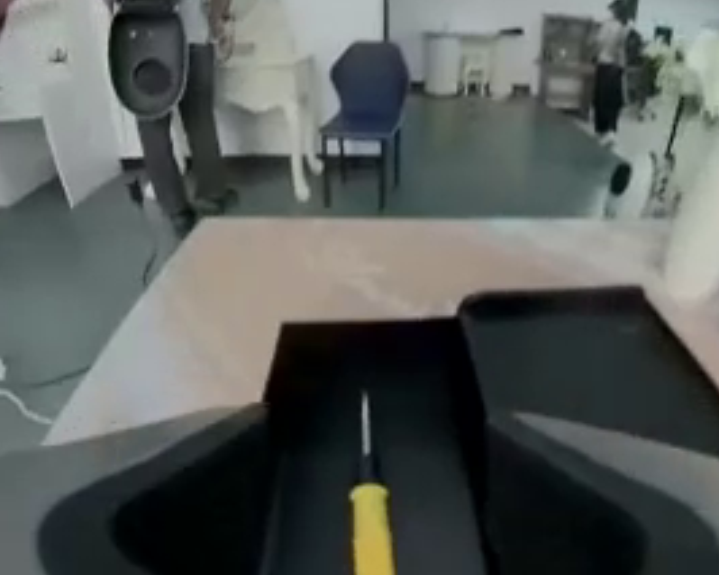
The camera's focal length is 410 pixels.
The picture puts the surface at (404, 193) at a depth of 8.1 feet.
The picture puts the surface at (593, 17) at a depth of 13.7 feet.
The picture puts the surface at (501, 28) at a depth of 14.3 feet.
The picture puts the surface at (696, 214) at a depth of 1.1 feet.
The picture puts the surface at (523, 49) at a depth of 14.8 feet.
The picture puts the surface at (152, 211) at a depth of 7.8 feet.
